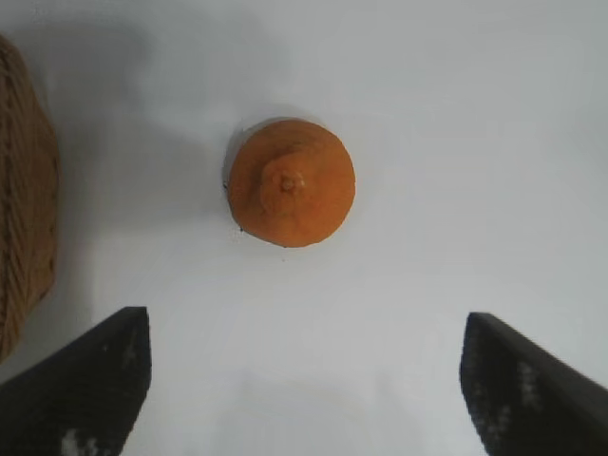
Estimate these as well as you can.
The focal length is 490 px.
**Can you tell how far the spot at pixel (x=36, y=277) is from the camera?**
30.0 cm

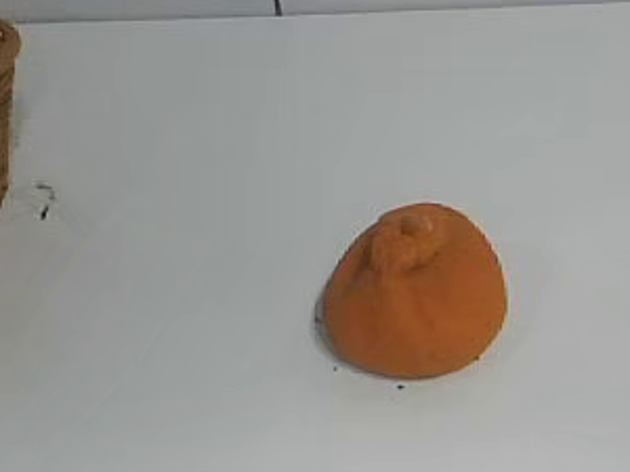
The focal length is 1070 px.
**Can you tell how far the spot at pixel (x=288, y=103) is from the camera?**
65.0 cm

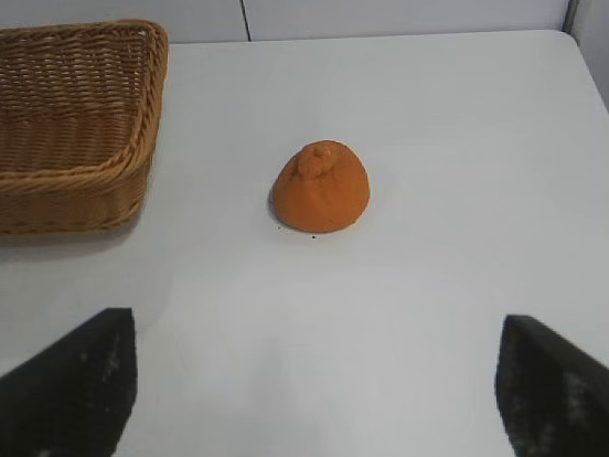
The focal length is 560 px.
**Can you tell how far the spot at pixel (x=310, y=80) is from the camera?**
63.5 cm

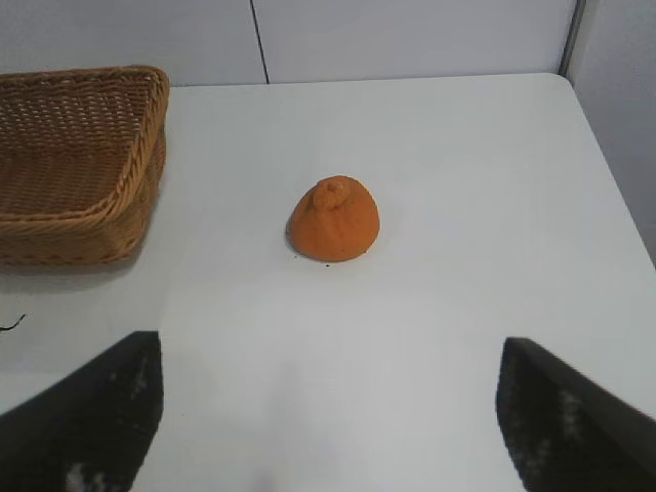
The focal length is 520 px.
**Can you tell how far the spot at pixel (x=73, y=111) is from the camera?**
57.5 cm

